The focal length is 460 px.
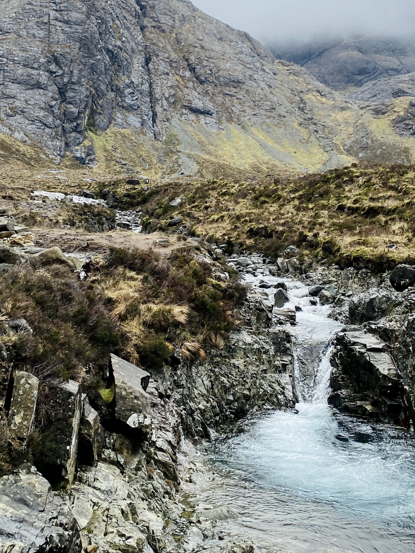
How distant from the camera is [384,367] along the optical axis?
16290 millimetres

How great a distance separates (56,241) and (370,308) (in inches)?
537

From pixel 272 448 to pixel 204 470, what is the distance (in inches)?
104

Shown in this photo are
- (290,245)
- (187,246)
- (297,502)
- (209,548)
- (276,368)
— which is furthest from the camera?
(290,245)

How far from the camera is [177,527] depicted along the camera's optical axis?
10.0 metres

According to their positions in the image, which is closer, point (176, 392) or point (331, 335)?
point (176, 392)

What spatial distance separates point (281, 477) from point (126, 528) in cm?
510

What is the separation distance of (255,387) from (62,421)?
9.17 m

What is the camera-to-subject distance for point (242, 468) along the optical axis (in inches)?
516

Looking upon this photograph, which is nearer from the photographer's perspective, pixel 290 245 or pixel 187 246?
pixel 187 246

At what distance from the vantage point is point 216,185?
161 ft

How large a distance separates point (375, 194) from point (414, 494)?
25.1m

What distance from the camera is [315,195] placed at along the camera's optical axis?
37.4 m

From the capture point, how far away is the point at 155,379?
1430cm

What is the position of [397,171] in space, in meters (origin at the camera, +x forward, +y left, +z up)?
(38.27, -15.24, 8.66)

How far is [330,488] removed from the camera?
1252 cm

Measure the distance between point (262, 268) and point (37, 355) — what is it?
2074 centimetres

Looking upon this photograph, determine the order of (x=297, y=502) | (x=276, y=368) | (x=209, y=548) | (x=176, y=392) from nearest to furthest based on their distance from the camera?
(x=209, y=548)
(x=297, y=502)
(x=176, y=392)
(x=276, y=368)

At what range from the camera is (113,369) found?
12.2 meters

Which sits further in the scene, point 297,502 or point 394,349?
point 394,349

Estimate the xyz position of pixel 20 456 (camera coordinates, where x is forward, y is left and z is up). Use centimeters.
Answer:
(796, 319, -304)

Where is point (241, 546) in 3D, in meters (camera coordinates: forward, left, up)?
(9.83, -0.62, -5.31)

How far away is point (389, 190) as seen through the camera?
33762 millimetres
